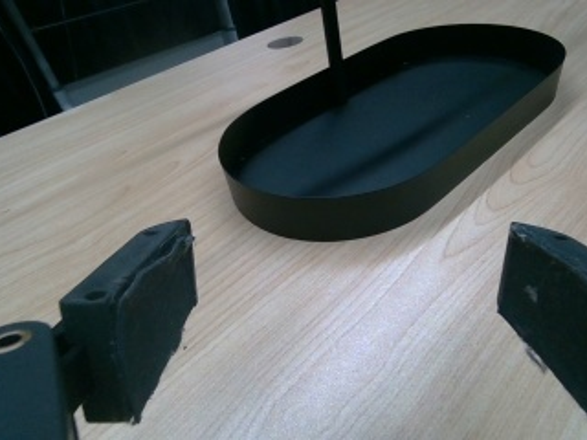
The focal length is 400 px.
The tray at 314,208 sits 0.21 metres from the camera.
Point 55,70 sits 1.43 metres from the camera.
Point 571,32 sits 0.39 metres from the camera.
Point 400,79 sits 0.37 metres from the camera.
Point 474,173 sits 0.24 metres from the camera.
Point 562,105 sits 0.29 metres from the camera.
